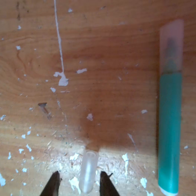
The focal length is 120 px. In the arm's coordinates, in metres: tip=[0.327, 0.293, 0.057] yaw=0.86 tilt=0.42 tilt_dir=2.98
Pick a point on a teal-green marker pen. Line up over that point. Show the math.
Teal-green marker pen: at (169, 130)
Spot straight below the gripper: (86, 155)
Gap right in the image ≈ 0.071 m
Gap up in the image ≈ 0.032 m
Image right, in the arm's axes = (cos(yaw), sin(yaw)) = (cos(0.86), sin(0.86)) = (0.652, 0.758)
Image up, in the arm's axes = (-sin(yaw), cos(yaw)) = (-0.758, 0.652)
Move = gap right × image right + gap up × image up = 0.071 × (0.652, 0.758) + 0.032 × (-0.758, 0.652) = (0.022, 0.075) m
Goal = tip + move = (0.327, 0.293) + (0.022, 0.075) = (0.349, 0.368) m
Distance to move = √(0.022² + 0.075²) = 0.078 m
Lined up already (within 0.02 m)? 0.078 ≥ 0.02, so no
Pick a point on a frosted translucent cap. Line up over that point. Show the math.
Frosted translucent cap: at (171, 46)
Spot straight below the gripper: (86, 155)
Gap right in the image ≈ 0.069 m
Gap up in the image ≈ 0.094 m
Image right, in the arm's axes = (cos(yaw), sin(yaw)) = (cos(0.86), sin(0.86)) = (0.652, 0.758)
Image up, in the arm's axes = (-sin(yaw), cos(yaw)) = (-0.758, 0.652)
Move = gap right × image right + gap up × image up = 0.069 × (0.652, 0.758) + 0.094 × (-0.758, 0.652) = (-0.026, 0.114) m
Goal = tip + move = (0.327, 0.293) + (-0.026, 0.114) = (0.301, 0.407) m
Distance to move = √((-0.026)² + 0.114²) = 0.117 m
Lined up already (within 0.02 m)? 0.117 ≥ 0.02, so no
